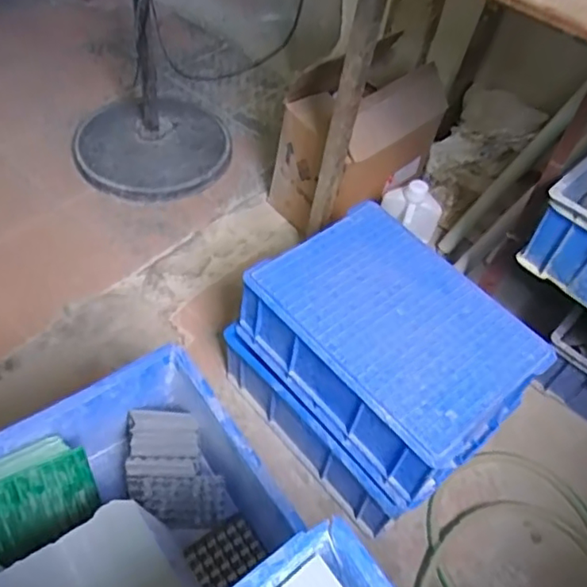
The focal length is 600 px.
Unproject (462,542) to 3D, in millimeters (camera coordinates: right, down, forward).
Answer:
(321, 473, 1143)

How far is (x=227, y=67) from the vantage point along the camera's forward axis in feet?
6.516

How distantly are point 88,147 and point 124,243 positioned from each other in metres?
0.430

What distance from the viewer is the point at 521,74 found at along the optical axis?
148.7 centimetres

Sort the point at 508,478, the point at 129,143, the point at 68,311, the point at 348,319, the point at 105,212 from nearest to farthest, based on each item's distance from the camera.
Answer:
the point at 348,319 → the point at 508,478 → the point at 68,311 → the point at 105,212 → the point at 129,143

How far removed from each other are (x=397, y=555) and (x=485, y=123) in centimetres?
105.8

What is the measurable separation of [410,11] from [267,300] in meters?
1.089

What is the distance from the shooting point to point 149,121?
171.9cm

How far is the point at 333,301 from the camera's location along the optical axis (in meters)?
1.024

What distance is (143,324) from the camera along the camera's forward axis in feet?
4.365

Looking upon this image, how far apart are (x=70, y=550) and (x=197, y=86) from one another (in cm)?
159.6

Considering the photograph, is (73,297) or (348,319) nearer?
(348,319)

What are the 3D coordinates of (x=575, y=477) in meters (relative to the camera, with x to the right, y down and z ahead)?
(0.590, 0.384, 1.257)

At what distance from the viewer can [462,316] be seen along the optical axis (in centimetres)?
104.9

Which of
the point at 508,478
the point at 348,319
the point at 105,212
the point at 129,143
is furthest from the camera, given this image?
the point at 129,143

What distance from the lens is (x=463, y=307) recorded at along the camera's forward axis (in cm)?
106.0

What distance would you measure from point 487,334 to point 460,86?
0.810m

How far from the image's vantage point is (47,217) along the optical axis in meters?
1.517

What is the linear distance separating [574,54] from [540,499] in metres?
1.015

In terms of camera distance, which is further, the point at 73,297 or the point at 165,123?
the point at 165,123

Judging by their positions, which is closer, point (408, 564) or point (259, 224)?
point (408, 564)

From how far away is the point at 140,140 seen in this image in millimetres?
1729

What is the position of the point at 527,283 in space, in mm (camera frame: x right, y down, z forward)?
(605, -26, 1550)
